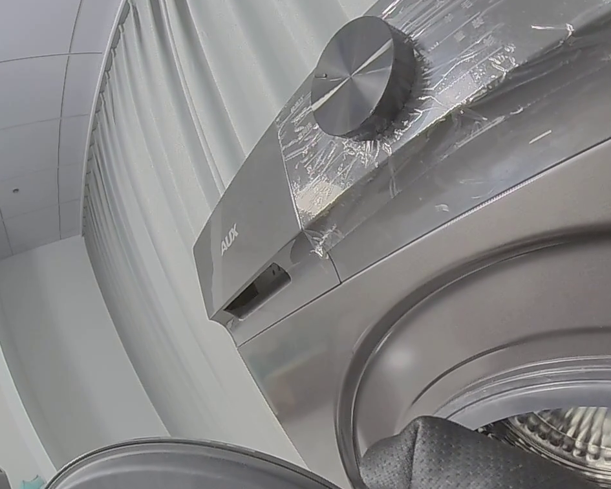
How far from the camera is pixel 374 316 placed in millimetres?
200

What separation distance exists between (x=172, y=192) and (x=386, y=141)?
1686mm

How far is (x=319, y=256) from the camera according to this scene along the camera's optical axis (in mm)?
220

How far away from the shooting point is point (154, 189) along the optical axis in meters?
1.880

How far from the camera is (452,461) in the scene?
0.060 metres

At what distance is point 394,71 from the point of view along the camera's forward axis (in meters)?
0.142

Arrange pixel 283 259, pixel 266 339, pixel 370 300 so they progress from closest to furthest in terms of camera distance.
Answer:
pixel 370 300 → pixel 283 259 → pixel 266 339

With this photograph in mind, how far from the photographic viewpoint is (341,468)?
0.291 metres

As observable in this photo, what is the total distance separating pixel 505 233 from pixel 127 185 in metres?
2.615

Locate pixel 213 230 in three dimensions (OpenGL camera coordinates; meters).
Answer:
(-0.092, 0.015, -0.349)

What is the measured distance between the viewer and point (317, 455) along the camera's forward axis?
316mm

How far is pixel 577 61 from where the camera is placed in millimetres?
91

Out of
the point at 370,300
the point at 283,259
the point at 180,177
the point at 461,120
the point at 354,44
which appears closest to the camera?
the point at 461,120

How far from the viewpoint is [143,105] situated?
1859mm

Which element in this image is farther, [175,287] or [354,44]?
[175,287]

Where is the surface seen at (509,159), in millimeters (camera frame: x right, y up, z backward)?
(80, 38, -120)

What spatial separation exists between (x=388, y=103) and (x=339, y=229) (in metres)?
0.080

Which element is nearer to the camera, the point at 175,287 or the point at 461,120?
the point at 461,120

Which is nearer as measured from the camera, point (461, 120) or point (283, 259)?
point (461, 120)

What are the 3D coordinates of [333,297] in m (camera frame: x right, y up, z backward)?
(0.018, -0.035, -0.223)

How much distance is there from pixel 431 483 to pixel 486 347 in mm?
122

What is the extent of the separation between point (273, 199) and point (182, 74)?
1472mm

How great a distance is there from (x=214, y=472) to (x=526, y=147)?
12.81 inches
